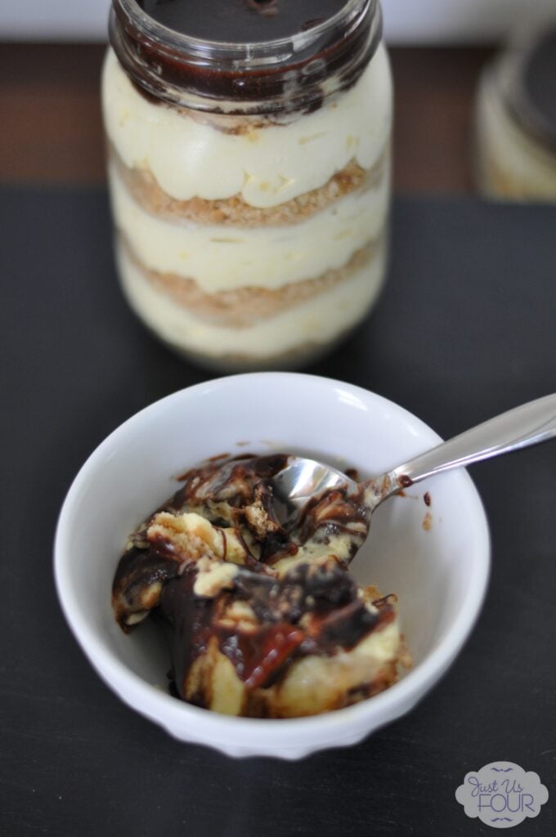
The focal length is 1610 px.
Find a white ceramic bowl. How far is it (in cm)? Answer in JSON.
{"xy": [386, 560], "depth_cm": 44.2}
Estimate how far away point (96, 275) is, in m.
0.538
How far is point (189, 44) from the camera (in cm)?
41.4
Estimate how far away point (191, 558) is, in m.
0.410
